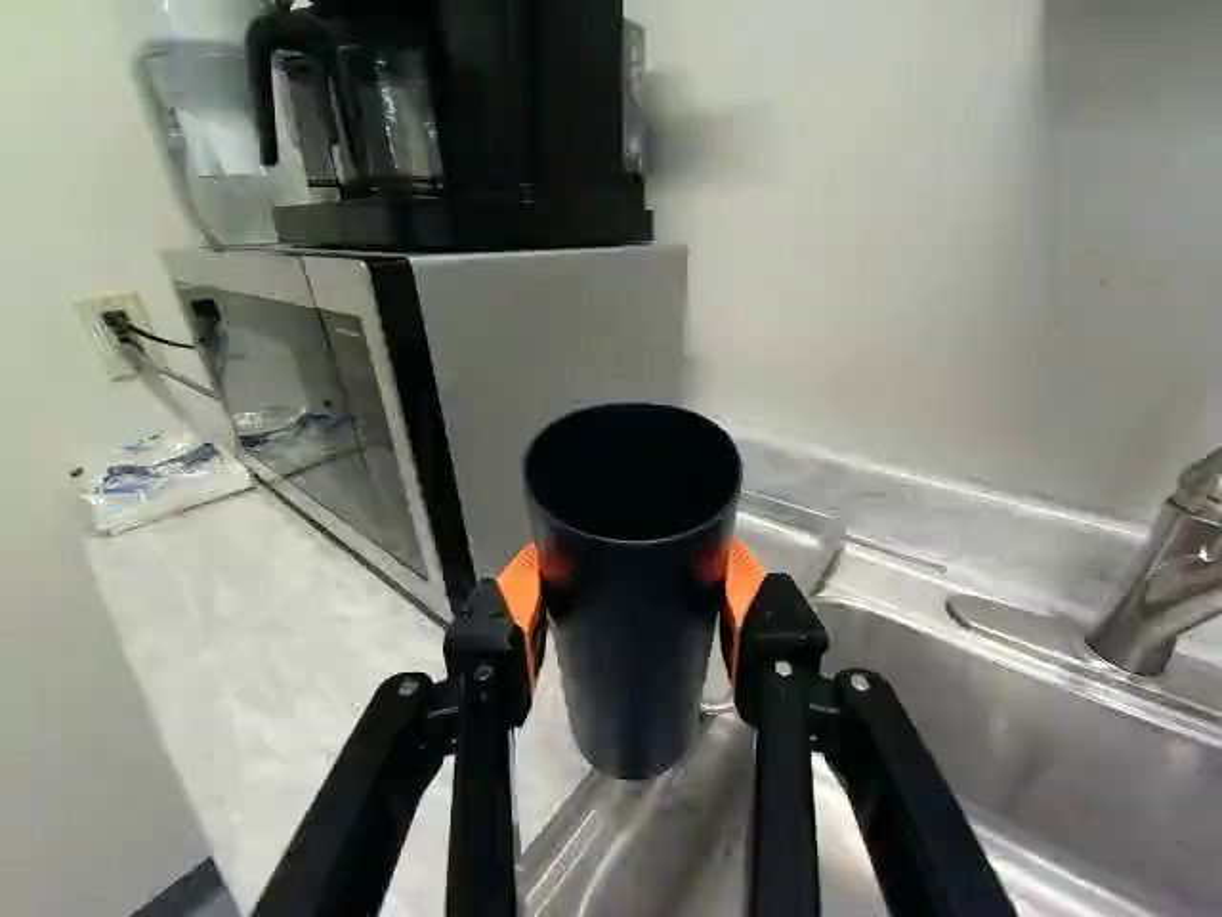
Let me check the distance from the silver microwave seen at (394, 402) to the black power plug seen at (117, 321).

around 643 millimeters

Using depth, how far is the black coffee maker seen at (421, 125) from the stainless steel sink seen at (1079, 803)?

around 849 millimeters

